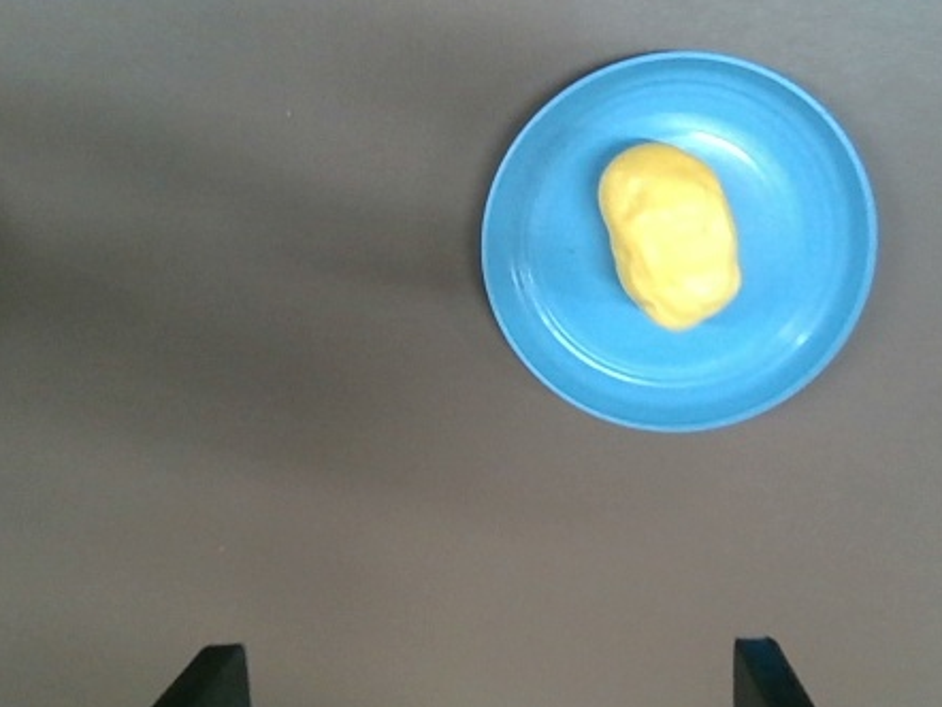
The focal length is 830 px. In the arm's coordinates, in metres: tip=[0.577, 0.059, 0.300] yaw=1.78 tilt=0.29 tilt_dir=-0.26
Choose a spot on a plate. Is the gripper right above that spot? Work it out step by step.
Plate: at (553, 248)
Going straight down, the gripper lands at: (594, 263)
Error right in the image: about -0.023 m
Error up in the image: about 0.009 m
Image right, in the arm's axes = (cos(yaw), sin(yaw)) = (cos(1.78), sin(1.78)) = (-0.208, 0.978)
Image up, in the arm's axes = (-sin(yaw), cos(yaw)) = (-0.978, -0.208)
Move = error right * image right + error up * image up = -0.023 * (-0.208, 0.978) + 0.009 * (-0.978, -0.208) = (-0.004, -0.024) m
New position = tip + move = (0.577, 0.059) + (-0.004, -0.024) = (0.573, 0.035) m
Distance to move = sqrt((-0.004)^2 + (-0.024)^2) = 0.024 m
Lined up (within 0.02 m)? 0.024 >= 0.02, so no
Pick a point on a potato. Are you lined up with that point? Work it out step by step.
Potato: at (670, 233)
Going straight down, the gripper lands at: (594, 263)
Error right in the image: about 0.037 m
Error up in the image: about 0.027 m
Image right, in the arm's axes = (cos(yaw), sin(yaw)) = (cos(1.78), sin(1.78)) = (-0.208, 0.978)
Image up, in the arm's axes = (-sin(yaw), cos(yaw)) = (-0.978, -0.208)
Move = error right * image right + error up * image up = 0.037 * (-0.208, 0.978) + 0.027 * (-0.978, -0.208) = (-0.034, 0.031) m
New position = tip + move = (0.577, 0.059) + (-0.034, 0.031) = (0.543, 0.090) m
Distance to move = sqrt((-0.034)^2 + 0.031^2) = 0.046 m
Lined up (within 0.02 m)? 0.046 >= 0.02, so no
